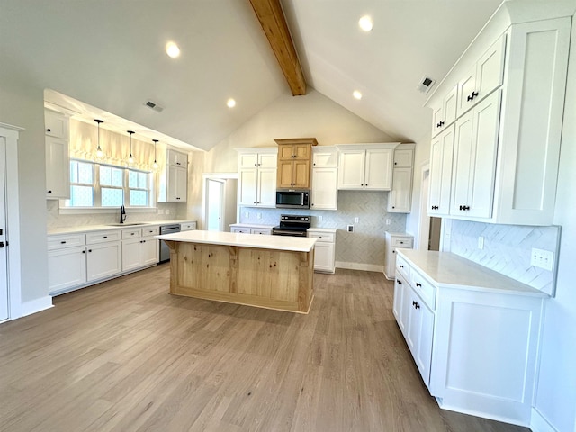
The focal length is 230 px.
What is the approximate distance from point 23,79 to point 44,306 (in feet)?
8.74

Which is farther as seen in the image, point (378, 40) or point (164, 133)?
point (164, 133)

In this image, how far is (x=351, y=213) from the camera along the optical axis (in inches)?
199

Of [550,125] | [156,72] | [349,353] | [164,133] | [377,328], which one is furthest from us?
[164,133]

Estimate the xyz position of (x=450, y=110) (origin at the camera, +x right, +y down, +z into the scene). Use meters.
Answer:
(1.57, -1.02, 2.25)

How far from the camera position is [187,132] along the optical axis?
16.3 ft

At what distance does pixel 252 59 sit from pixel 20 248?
13.6 ft

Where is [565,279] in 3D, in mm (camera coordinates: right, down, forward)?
(1626, 371, 1361)

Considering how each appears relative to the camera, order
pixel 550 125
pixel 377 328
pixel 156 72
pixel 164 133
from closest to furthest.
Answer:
1. pixel 550 125
2. pixel 377 328
3. pixel 156 72
4. pixel 164 133

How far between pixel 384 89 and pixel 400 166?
169cm

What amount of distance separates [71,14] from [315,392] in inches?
160

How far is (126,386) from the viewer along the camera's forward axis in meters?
1.75

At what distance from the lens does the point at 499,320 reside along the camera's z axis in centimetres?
154

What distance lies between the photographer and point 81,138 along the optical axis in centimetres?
405

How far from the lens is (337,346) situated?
2316 mm

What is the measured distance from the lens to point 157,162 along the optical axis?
5434 millimetres

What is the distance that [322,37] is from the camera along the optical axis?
2979mm

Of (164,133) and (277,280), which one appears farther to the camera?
(164,133)

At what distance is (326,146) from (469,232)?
310 centimetres

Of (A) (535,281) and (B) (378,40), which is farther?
(B) (378,40)

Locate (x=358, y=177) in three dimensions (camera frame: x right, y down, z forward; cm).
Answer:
(141, -77, 465)

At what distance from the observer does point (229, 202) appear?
7613mm

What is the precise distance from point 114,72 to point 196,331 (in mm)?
3409
